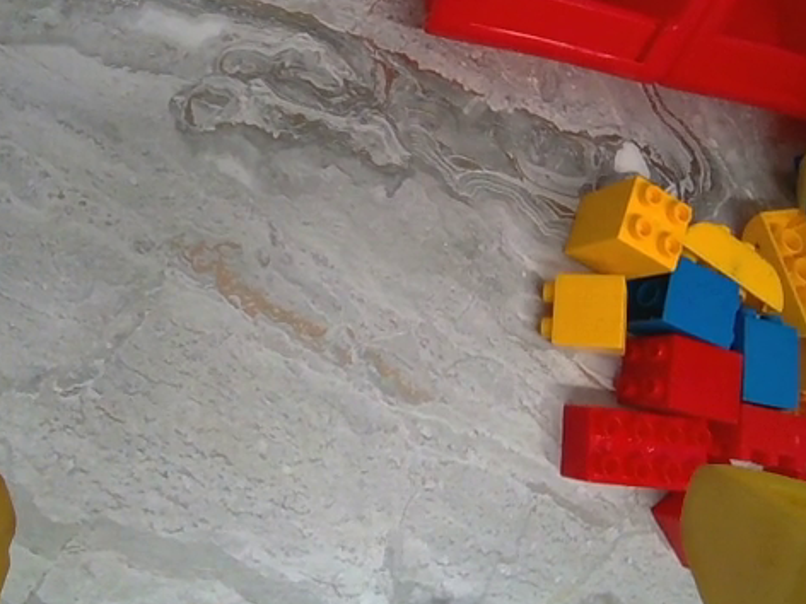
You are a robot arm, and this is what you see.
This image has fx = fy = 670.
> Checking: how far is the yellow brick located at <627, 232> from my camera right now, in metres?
Depth: 0.282 metres.
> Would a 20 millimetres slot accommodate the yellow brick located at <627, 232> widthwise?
No.
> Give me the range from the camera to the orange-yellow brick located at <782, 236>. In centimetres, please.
Close to 33.2 centimetres.
